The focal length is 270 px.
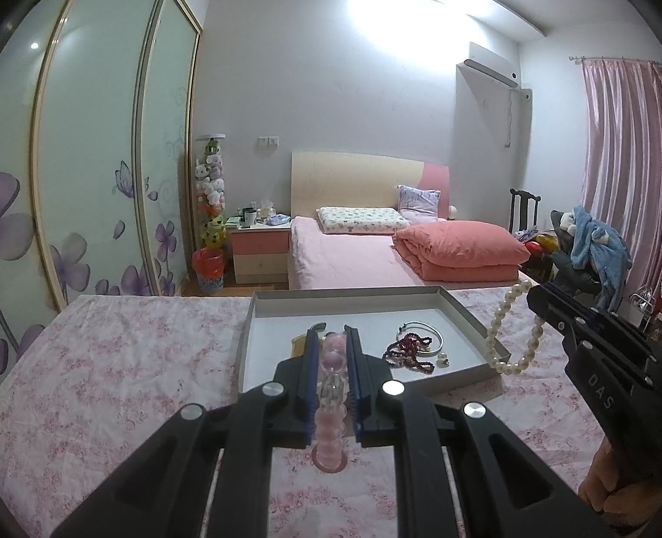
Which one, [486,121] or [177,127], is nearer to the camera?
[177,127]

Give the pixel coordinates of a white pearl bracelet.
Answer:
(514, 336)

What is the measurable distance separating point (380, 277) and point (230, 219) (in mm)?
1328

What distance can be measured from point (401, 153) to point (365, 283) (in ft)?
5.05

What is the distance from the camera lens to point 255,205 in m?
2.14

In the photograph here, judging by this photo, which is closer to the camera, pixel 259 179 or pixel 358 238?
pixel 358 238

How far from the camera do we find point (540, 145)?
80.46 inches

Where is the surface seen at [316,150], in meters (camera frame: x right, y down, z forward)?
(-0.121, -0.981, 2.063)

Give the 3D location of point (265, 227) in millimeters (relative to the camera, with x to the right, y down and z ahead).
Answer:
(-480, -309, 1911)

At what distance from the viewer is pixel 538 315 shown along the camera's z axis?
0.450ft

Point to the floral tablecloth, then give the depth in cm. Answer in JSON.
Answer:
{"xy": [117, 380], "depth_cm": 22.9}

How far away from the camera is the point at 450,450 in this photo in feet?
0.19

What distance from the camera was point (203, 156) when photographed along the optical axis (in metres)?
1.77

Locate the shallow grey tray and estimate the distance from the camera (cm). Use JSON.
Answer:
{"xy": [464, 313], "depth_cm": 38.2}

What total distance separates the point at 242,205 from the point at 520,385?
221.8 cm

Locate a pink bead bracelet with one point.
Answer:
(332, 406)

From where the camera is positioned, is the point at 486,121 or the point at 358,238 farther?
the point at 486,121

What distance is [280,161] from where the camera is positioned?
80.56 inches

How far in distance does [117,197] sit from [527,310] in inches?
63.40

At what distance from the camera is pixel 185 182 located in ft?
6.08

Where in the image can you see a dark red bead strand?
(410, 356)

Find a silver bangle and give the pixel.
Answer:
[421, 332]

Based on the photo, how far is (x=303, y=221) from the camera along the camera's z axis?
2.07 metres
